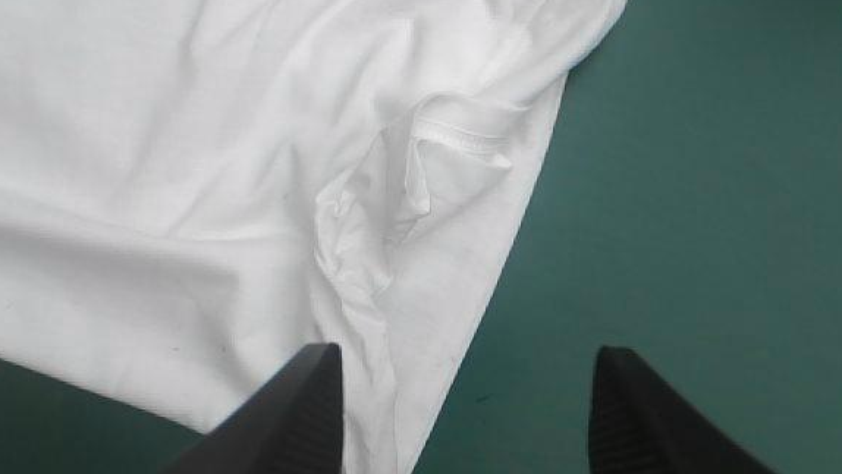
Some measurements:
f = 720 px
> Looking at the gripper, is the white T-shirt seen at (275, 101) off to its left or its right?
left
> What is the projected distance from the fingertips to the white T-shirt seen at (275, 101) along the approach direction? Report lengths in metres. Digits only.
0.216
